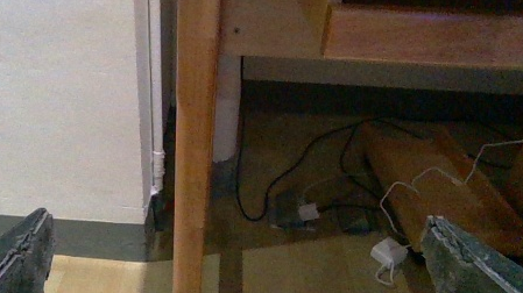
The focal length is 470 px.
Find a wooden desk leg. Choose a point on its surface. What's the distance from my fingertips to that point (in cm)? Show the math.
Where the fingertips would meet: pixel (236, 229), depth ~ 10.2 cm
Wooden desk leg: pixel (198, 43), depth ~ 44.0 cm
Ahead = object depth - fingertip depth = 44.0 - 10.2 = 33.8 cm
Right of the fingertips ~ -0.7 cm
Down from the fingertips ~ -10.5 cm
Straight-line distance = sqrt(ahead**2 + right**2 + down**2) = sqrt(33.8**2 + (-0.7)**2 + (-10.5)**2) = 35.4 cm
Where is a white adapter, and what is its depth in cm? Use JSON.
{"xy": [387, 252], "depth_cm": 103.5}
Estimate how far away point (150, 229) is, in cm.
102.1
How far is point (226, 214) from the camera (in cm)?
116.1
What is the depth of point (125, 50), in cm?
76.9
